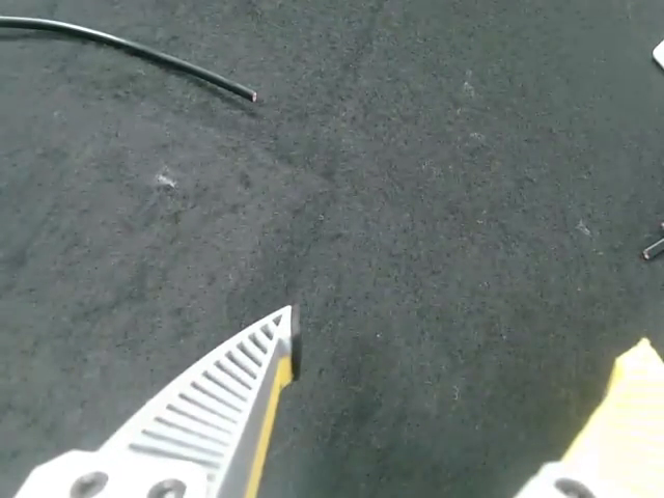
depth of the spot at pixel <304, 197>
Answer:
~197 mm.
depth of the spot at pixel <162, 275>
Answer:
~175 mm.
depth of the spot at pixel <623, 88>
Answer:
~248 mm.
